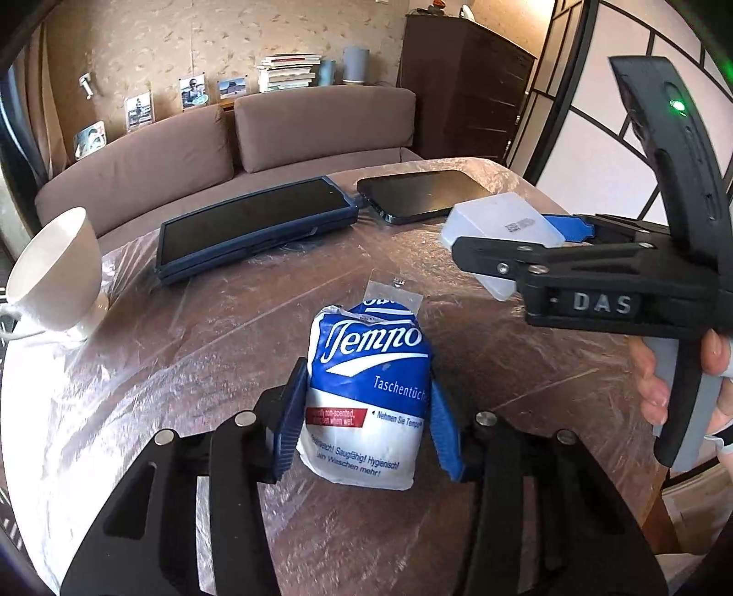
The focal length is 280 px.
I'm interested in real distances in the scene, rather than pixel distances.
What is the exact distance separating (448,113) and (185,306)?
4.887 ft

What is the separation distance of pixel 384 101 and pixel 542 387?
1.390 meters

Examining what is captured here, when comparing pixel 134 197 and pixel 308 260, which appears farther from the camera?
pixel 134 197

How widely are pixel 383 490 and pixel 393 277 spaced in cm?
12.6

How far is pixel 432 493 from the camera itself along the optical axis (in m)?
0.103

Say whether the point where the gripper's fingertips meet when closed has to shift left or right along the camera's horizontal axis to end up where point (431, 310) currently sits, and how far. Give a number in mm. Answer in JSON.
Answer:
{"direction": "right", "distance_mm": 41}

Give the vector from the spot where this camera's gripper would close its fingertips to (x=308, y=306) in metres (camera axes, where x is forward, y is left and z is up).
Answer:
(0.030, 0.032, 0.031)

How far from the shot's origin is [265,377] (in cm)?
13.0

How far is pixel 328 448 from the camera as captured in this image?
0.088m

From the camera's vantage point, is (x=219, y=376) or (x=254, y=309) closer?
(x=219, y=376)

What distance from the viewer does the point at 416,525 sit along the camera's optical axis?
0.093m

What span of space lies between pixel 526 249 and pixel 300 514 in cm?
14.3

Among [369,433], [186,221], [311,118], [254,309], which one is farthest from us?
[311,118]

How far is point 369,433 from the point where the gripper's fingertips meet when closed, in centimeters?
4.6

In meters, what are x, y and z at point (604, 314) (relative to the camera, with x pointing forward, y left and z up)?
(0.065, -0.077, -0.005)

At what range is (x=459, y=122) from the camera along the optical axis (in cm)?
122.8

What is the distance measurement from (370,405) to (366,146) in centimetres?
138.7

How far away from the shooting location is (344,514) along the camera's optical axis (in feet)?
0.311

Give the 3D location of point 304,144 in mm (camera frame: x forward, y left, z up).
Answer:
(1072, 258, 673)

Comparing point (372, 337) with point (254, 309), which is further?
point (254, 309)

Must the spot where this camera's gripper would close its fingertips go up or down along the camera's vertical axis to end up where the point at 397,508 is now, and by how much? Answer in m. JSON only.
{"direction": "down", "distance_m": 0.057}

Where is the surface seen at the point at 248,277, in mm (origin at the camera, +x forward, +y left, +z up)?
(168, 73, 14)

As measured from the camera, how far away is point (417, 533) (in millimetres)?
90

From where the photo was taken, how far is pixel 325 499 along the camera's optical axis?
98mm

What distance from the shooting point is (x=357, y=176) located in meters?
0.258

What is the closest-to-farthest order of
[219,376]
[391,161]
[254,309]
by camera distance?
[219,376], [254,309], [391,161]

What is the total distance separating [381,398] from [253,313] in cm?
9.9
